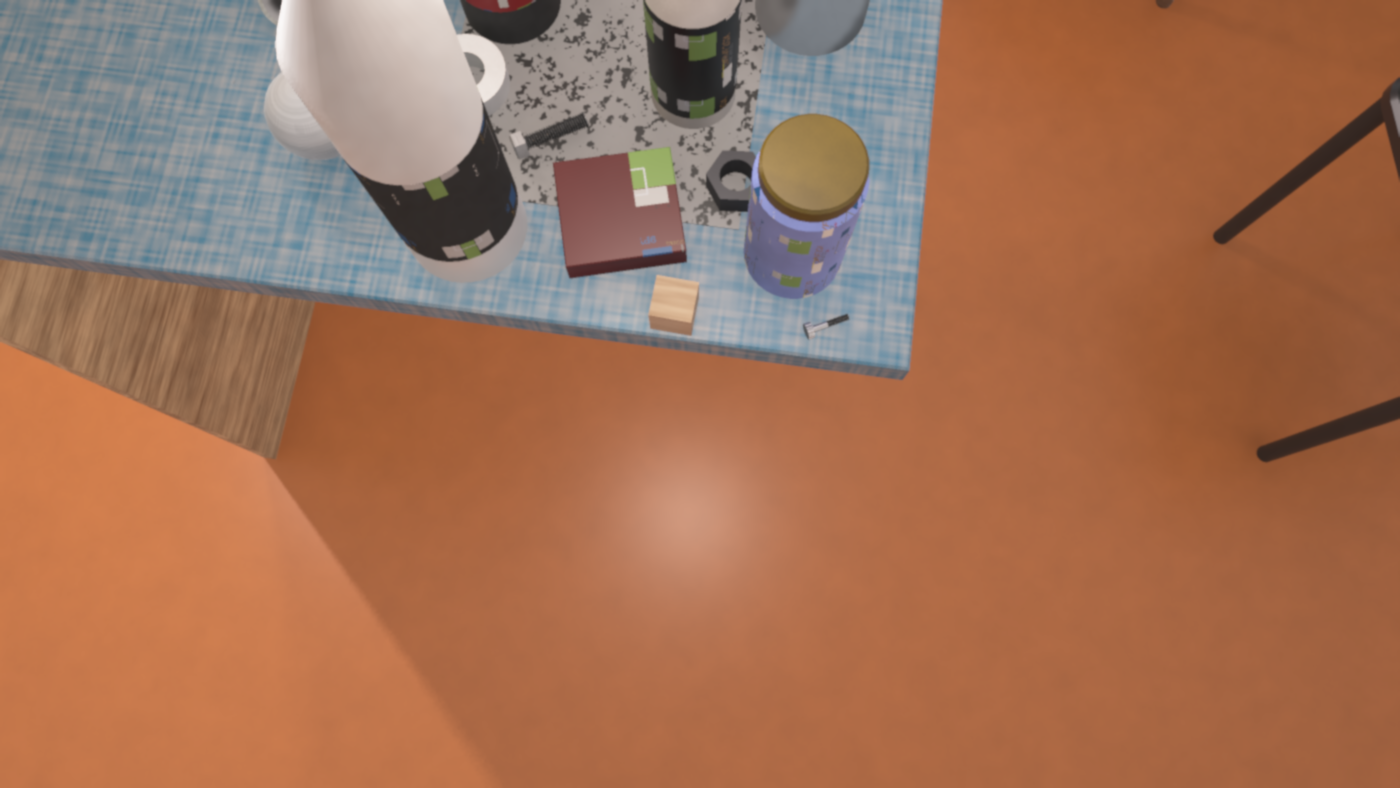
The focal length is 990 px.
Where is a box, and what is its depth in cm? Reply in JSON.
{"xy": [619, 212], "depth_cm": 70.2}
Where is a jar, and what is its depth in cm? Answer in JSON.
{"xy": [804, 204], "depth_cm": 57.4}
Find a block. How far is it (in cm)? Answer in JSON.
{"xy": [674, 305], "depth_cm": 67.8}
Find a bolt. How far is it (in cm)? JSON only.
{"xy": [823, 325], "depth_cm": 69.7}
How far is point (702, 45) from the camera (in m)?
0.64
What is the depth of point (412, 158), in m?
0.54
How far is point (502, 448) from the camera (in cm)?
160.3
